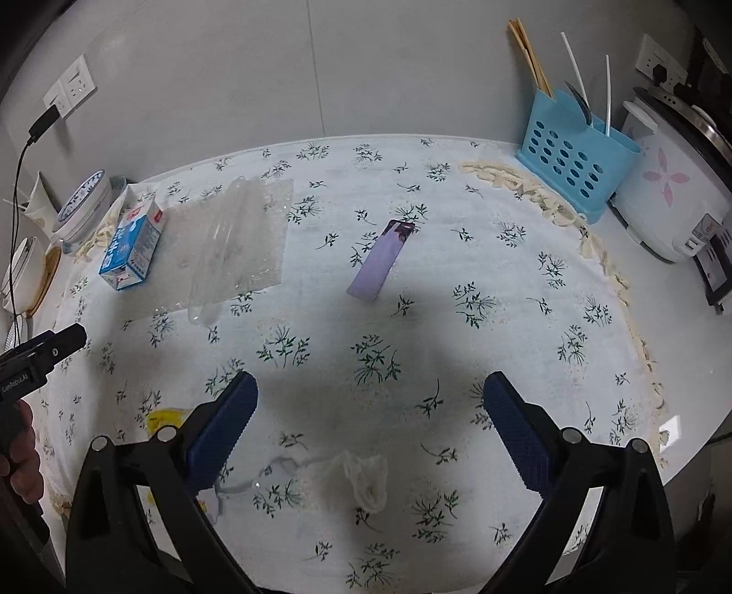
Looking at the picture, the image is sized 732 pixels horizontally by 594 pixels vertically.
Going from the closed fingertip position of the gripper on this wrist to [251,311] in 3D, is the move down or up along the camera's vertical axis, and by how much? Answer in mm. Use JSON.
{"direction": "up", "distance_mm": 24}

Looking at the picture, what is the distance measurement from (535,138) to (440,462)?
0.40 m

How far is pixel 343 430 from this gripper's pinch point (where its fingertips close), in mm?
92

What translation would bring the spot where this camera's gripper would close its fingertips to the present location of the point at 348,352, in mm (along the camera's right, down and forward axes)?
(-20, 7, 94)

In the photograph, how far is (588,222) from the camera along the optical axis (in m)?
0.29

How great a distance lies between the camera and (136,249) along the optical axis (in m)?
0.24

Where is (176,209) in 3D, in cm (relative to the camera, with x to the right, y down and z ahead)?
(-28.4, -12.9, 32.2)

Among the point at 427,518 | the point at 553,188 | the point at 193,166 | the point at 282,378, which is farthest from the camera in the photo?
the point at 193,166

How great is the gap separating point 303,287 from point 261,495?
0.19 metres

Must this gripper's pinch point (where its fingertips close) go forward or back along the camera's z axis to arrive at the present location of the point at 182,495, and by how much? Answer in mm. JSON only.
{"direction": "back", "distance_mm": 88}

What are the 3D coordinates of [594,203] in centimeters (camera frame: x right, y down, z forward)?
(29.0, -12.4, 27.0)

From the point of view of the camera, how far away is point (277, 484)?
0.559ft

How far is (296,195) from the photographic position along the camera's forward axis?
1.034ft

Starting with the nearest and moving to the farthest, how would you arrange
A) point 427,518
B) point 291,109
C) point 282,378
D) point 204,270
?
point 427,518
point 282,378
point 204,270
point 291,109

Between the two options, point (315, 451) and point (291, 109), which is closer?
point (315, 451)

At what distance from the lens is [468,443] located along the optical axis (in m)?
0.18

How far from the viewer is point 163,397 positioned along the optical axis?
20.0cm

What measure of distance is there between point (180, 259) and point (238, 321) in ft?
0.43

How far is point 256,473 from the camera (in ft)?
0.57

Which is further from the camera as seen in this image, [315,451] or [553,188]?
[553,188]

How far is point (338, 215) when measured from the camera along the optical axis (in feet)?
0.97

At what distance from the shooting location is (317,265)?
10.41 inches

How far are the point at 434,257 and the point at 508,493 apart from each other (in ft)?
0.73

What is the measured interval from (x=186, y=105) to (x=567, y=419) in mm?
611

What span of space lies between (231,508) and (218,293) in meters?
0.20

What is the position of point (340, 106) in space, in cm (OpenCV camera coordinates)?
(-4.7, -27.6, 33.6)

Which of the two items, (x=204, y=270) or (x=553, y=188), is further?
(x=553, y=188)
